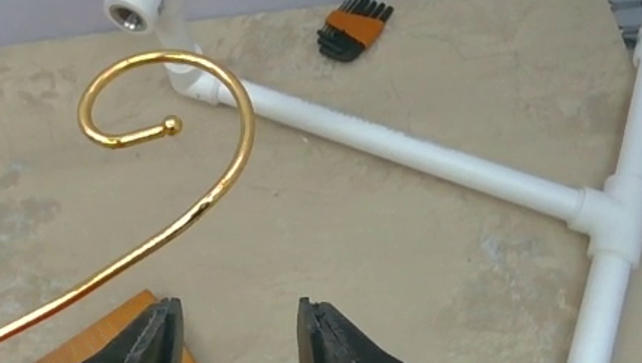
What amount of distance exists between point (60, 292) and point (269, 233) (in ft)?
0.573

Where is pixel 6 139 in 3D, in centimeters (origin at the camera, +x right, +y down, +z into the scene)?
(-28.8, -3.8, 56.4)

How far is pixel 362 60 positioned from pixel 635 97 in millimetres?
223

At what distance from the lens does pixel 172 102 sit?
57.7 cm

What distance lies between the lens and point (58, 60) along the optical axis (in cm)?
60.1

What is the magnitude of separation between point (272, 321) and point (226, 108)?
196 millimetres

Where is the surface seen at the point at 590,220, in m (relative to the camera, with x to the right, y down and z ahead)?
(0.194, 0.028, 0.496)

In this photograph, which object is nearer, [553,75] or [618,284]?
[618,284]

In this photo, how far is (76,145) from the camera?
56.0cm

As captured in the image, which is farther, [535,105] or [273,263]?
[535,105]

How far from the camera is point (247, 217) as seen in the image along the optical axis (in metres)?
0.528

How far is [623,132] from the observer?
1.823 feet

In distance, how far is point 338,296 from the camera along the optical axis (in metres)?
0.499

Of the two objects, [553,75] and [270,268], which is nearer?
[270,268]

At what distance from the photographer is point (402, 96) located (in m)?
0.575

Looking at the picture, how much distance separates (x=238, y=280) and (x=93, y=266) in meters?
0.120

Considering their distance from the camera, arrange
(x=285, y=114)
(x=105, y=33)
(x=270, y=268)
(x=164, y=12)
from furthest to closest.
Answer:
1. (x=105, y=33)
2. (x=285, y=114)
3. (x=270, y=268)
4. (x=164, y=12)

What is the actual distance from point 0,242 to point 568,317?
451 millimetres

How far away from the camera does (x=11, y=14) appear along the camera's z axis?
0.579m

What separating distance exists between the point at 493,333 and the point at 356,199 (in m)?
0.144

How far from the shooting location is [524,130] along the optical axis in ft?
1.829

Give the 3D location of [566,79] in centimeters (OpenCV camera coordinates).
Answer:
(20.7, -8.7, 57.8)

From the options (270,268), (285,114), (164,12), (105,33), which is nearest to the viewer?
(164,12)
